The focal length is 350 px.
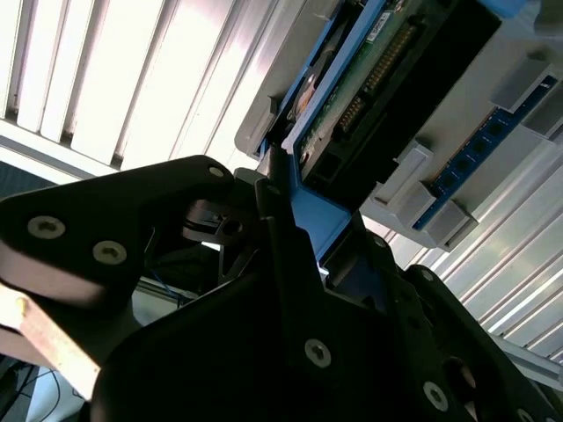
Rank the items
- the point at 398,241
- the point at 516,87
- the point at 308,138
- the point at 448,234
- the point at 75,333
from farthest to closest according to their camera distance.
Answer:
the point at 398,241 → the point at 448,234 → the point at 516,87 → the point at 308,138 → the point at 75,333

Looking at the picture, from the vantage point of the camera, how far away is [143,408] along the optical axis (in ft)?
0.165

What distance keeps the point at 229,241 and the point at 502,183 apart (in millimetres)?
273

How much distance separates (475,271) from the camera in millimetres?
339

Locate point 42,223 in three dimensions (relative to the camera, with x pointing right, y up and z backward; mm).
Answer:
(-46, -3, -67)

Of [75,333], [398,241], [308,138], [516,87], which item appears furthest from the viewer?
[398,241]

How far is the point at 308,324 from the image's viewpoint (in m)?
0.068

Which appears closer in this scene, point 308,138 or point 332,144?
point 332,144

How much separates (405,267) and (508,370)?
25.9 cm

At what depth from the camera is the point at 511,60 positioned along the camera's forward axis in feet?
0.766

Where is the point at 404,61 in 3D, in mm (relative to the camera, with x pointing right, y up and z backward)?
(36, 42, -100)

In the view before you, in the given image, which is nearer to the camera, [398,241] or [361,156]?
[361,156]

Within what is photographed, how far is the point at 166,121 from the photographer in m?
0.262

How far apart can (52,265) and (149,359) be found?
2.4 cm

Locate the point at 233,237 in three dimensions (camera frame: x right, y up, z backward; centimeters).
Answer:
(-1.5, -0.9, -11.0)

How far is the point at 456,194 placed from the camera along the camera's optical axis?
0.289m

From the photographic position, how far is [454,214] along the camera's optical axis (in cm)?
28.3

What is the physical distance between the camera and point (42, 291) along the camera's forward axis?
63 mm

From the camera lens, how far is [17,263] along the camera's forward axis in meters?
0.061

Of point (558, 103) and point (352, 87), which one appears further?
point (558, 103)

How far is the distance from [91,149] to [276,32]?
16.7 cm

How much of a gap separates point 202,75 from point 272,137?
69 mm

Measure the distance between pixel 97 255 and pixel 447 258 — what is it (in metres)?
0.331
